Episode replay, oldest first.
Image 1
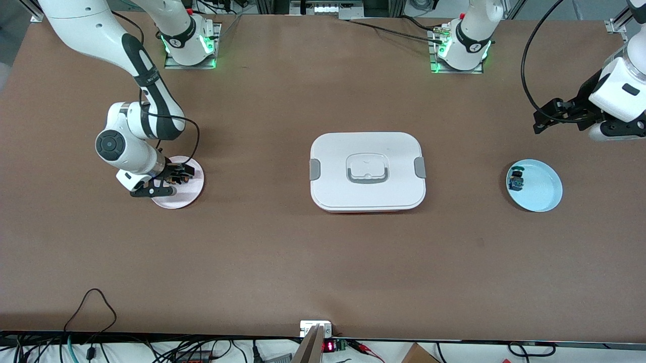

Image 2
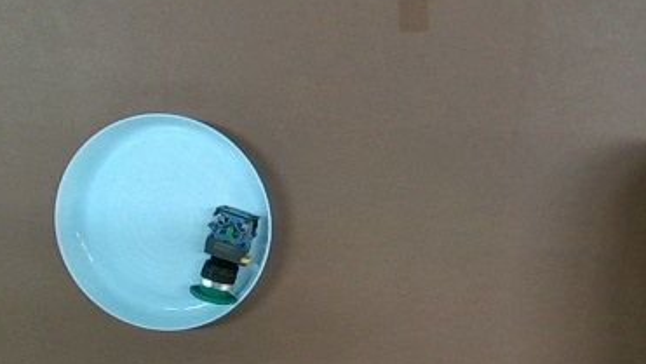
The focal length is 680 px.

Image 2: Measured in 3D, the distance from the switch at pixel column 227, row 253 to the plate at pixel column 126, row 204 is 107 mm.
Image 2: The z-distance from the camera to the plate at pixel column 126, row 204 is 584 mm.
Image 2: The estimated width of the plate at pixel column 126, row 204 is 184 mm.
